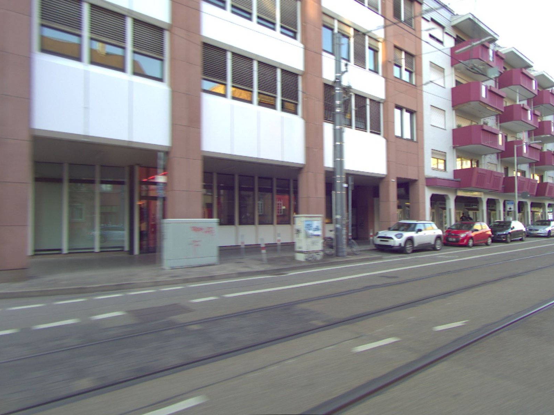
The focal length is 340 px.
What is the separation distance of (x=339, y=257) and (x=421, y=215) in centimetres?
1003

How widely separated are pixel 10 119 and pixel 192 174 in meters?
5.01

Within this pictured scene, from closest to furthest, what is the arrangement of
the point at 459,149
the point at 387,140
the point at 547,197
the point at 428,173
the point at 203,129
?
the point at 203,129, the point at 387,140, the point at 428,173, the point at 459,149, the point at 547,197

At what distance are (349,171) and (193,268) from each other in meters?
9.75

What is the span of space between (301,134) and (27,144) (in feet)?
32.2

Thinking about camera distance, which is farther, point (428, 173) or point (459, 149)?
point (459, 149)

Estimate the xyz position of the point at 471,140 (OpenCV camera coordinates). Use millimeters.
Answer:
(12901, -4249, 22070)

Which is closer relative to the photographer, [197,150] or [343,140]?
[197,150]

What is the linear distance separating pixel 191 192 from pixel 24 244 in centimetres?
480

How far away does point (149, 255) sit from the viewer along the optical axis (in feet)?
45.7

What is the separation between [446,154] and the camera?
22850 mm

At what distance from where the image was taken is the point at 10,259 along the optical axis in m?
9.10

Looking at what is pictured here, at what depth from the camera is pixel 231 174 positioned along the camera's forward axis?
1764 cm

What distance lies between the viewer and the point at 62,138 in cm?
1022

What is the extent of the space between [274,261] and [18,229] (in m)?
7.36

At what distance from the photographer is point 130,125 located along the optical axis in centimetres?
1106

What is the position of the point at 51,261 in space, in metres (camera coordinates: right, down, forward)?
(-7.85, 1.83, 12.31)

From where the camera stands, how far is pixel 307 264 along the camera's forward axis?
39.2 ft

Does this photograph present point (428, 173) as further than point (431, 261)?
Yes

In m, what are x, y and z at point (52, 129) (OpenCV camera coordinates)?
(-6.23, -2.10, 9.85)

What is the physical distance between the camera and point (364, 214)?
78.2ft

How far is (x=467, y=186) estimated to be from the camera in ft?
77.0

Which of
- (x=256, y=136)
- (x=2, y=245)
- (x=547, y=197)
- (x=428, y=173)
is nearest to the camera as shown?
(x=2, y=245)
